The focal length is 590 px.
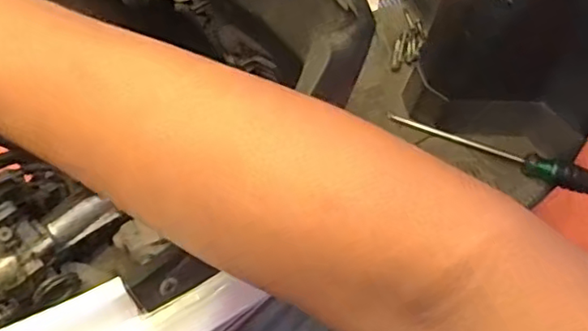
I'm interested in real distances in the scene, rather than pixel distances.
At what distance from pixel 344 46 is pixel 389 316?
7.96 inches

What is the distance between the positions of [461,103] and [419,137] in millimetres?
70

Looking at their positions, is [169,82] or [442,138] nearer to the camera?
[169,82]

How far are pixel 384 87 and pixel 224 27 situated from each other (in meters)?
0.294

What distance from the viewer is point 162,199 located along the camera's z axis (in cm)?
22.2

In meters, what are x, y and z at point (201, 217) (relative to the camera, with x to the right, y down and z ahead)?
(-0.032, 0.019, 0.218)

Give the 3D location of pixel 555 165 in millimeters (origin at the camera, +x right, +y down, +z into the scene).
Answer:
(329, -1, 706)

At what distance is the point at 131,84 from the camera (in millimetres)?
220

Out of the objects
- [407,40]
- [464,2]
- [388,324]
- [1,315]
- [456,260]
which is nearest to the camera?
[456,260]

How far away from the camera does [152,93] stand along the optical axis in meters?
0.217

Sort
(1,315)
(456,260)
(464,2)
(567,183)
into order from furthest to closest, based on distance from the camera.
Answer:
(567,183), (464,2), (1,315), (456,260)

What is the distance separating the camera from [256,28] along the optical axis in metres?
0.543

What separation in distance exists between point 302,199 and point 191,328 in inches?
5.37

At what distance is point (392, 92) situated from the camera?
0.779 meters

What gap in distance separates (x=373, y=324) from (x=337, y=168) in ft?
0.197

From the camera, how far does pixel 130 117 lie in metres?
0.215

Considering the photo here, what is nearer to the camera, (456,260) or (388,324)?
(456,260)

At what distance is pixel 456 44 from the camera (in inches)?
26.20

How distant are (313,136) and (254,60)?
389 millimetres

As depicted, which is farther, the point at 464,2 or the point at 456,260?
the point at 464,2

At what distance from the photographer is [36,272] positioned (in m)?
0.495

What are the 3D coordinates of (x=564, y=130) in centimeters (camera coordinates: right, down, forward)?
(35.0, -4.6, 72.6)

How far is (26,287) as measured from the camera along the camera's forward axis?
491 mm
